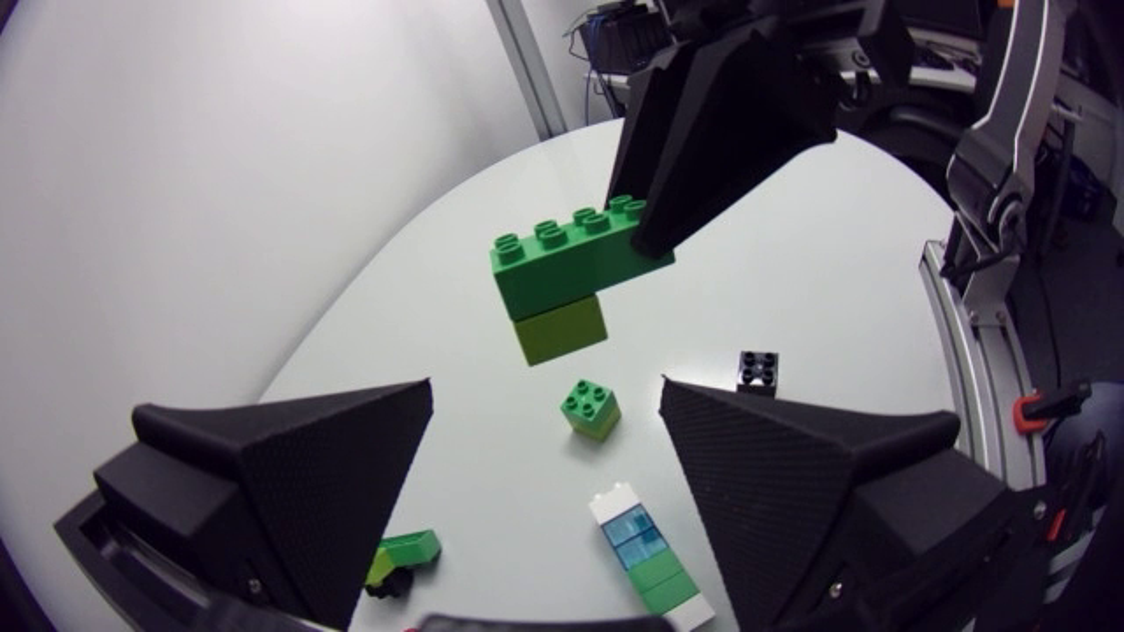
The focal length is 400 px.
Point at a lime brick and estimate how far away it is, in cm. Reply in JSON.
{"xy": [561, 329], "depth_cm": 14.0}
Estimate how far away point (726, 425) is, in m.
0.07
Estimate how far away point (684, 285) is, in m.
0.41
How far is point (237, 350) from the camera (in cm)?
51.7
